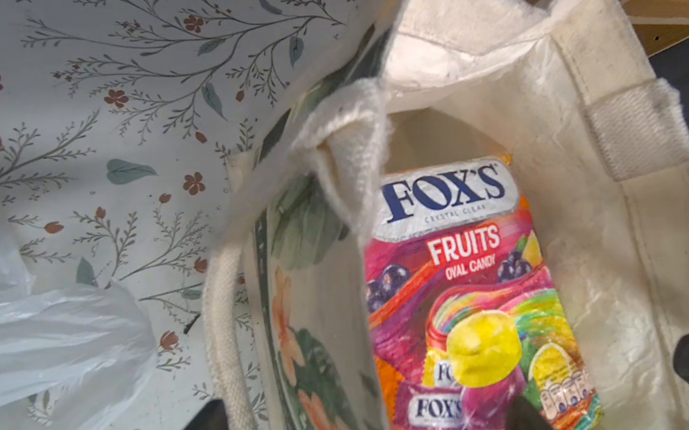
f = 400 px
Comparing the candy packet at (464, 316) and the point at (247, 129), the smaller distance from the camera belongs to the candy packet at (464, 316).
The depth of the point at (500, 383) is 6.8 inches.
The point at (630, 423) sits 7.9 inches from the camera.
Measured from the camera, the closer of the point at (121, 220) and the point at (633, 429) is the point at (633, 429).
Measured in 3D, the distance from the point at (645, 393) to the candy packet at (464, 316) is 4.3 inches.
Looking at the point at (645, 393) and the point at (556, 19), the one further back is the point at (645, 393).
